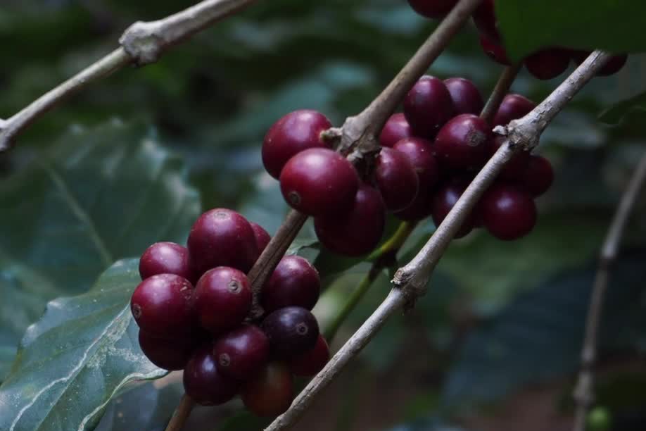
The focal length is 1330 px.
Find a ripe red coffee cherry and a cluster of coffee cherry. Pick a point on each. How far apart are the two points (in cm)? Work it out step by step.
Ripe red coffee cherry: at (319, 182), depth: about 23.5 cm
Cluster of coffee cherry: at (409, 167), depth: about 25.1 cm
Gap in the image plane: about 1.9 cm
Depth gap = 25.1 - 23.5 = 1.6 cm
Total distance = sqrt(gap in the image plane^2 + depth gap^2) = sqrt(1.9^2 + 1.6^2) = 2.5 cm
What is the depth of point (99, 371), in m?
0.265
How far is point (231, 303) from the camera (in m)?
0.239
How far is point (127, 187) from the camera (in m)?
0.389
